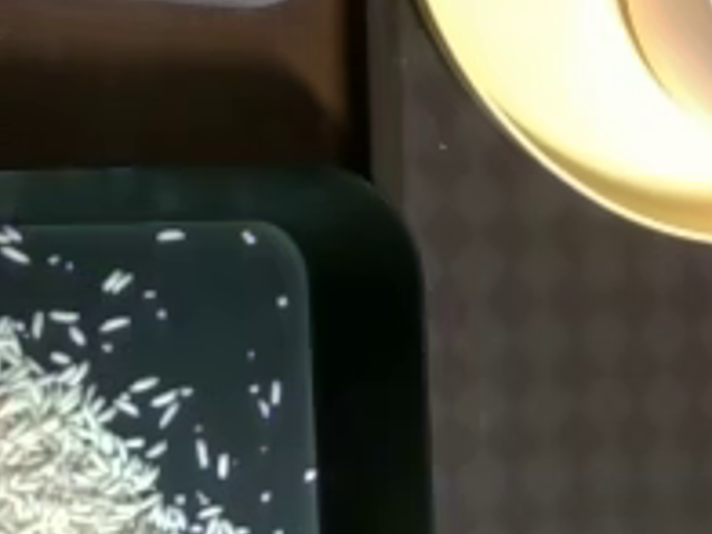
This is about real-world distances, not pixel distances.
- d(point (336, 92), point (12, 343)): 10.0 centimetres
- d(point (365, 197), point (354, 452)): 6.6 centimetres
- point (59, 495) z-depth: 26.2 centimetres
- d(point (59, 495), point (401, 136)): 12.1 centimetres
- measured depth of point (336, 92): 29.5 centimetres
